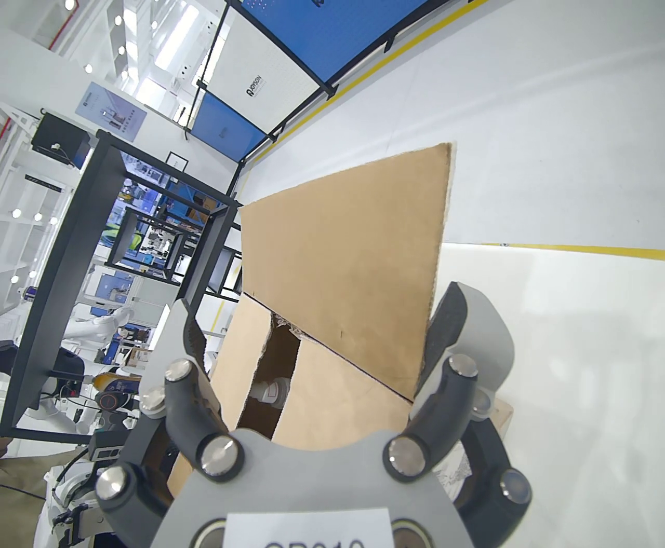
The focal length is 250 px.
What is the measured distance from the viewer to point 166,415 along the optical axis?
69mm

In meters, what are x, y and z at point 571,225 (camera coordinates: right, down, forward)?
(0.722, -0.138, 0.675)

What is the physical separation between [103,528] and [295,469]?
493 mm

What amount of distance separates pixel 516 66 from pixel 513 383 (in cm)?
141.8

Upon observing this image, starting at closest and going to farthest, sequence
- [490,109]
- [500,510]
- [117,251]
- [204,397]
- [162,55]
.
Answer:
[500,510] < [204,397] < [490,109] < [117,251] < [162,55]

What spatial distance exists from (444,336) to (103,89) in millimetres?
4587

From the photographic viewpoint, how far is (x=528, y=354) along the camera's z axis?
212 millimetres

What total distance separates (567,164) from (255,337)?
105.3 centimetres

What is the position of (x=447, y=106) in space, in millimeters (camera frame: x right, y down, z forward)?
(628, -845, 1204)

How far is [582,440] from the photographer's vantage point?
16.7 centimetres

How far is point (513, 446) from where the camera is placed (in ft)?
0.653

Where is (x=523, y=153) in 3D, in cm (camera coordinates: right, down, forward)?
(72.3, -43.1, 84.6)

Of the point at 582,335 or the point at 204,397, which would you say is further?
the point at 582,335

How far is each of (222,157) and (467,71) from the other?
3.485 metres

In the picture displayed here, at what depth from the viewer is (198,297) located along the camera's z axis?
730 mm

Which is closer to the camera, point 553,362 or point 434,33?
point 553,362

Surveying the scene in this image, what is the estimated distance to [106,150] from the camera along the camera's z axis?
0.584m

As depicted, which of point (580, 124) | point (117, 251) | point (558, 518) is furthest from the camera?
point (117, 251)

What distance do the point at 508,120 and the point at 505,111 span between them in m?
0.061

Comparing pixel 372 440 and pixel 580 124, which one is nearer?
pixel 372 440

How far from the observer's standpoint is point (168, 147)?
334.8 centimetres

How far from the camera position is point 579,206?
0.674 m

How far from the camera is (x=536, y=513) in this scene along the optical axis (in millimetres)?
172
